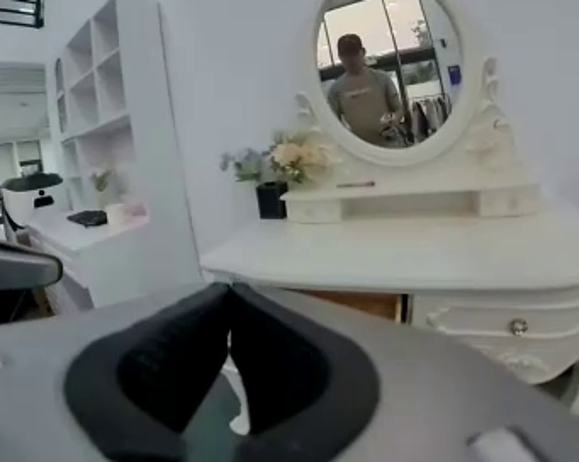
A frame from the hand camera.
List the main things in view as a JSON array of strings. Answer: ["white vanity table", "oval mirror", "flowers in a dark vase", "drawer with a round knob", "white shelves", "black gripper jaws", "reflection of a person in a cap"]
Order the spot at (321,233) and the spot at (151,185) by distance to the camera: which is closest? Answer: spot at (321,233)
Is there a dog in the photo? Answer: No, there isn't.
What's the range from the camera to the table at (433,264)? Report lengths in centimetres. Answer: 52.4
I need the actual distance from the table at (433,264) to the spot at (321,233), not the on-screen one. Report lengths in centimetres. Answer: 31.6
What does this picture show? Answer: A gripper's black jaws point toward a white vanity table with an oval mirror, a vase of flowers and a reflection of a person in a cap, with white shelving to the left.
Quick check: how far is the spot at (80,31) from the spot at (151,185)? Report lengths in centimetres. Answer: 111.1
